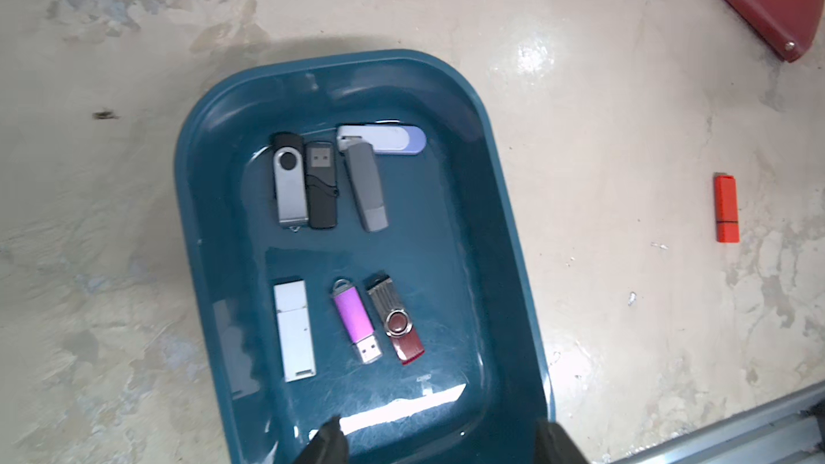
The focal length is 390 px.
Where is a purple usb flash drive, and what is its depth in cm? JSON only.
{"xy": [348, 300], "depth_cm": 25.0}
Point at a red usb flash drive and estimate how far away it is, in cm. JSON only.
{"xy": [725, 182], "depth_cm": 33.7}
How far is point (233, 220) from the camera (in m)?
0.236
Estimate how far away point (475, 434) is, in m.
0.262
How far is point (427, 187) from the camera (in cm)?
27.5
